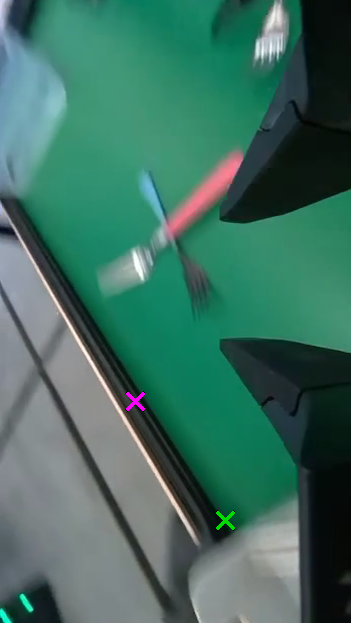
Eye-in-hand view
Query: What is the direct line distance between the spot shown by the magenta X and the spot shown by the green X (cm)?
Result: About 13.8 centimeters.
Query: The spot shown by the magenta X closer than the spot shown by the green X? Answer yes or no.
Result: No.
